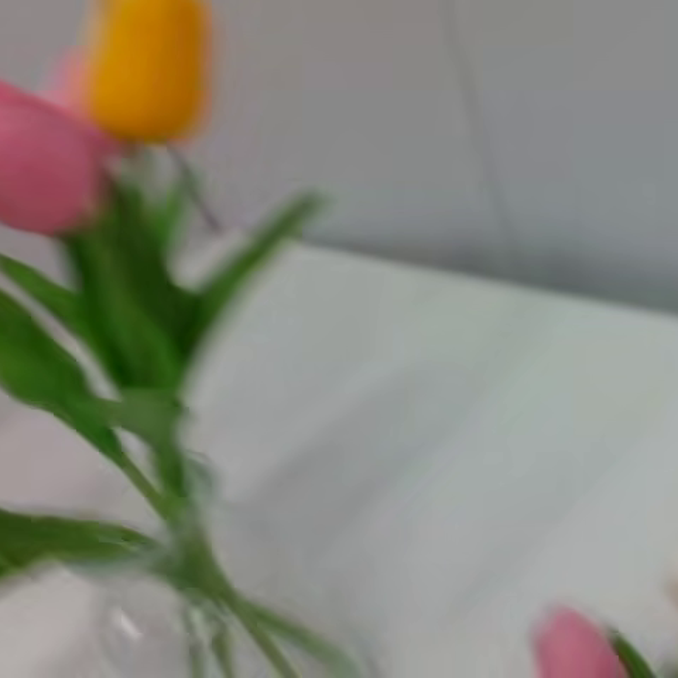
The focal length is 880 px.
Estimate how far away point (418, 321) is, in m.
0.576
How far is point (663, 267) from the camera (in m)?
0.593
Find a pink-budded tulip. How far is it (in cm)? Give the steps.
Pixel: (572, 649)
Opposite edges: (533, 643), (609, 643)
Size in the image = 609 - 533 = 76 px
Physical size ≈ 3.0 cm
Depth = focal length * physical size / size in the image = 880 * 3.0 / 76 = 34.7 cm
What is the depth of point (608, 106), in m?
0.545
